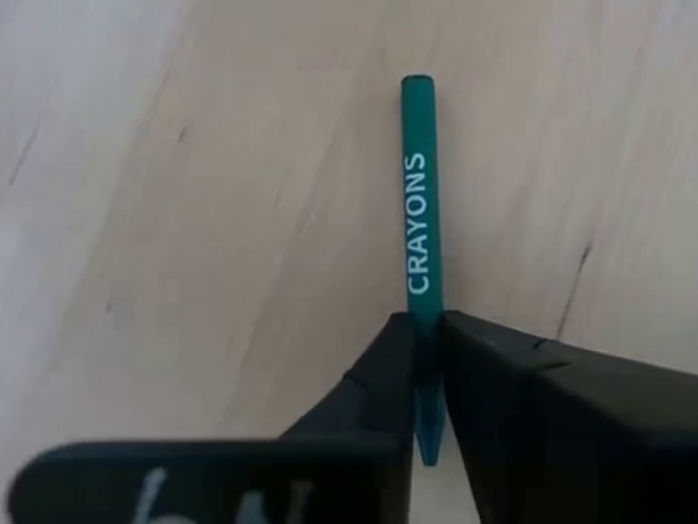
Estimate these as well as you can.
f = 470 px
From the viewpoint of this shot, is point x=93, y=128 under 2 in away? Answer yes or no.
no

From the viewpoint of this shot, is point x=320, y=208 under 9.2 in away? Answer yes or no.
yes

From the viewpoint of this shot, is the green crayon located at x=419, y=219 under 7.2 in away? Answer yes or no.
yes

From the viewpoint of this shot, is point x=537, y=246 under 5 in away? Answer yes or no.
yes

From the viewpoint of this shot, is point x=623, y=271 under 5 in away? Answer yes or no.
yes

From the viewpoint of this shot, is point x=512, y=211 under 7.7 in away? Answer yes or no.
yes

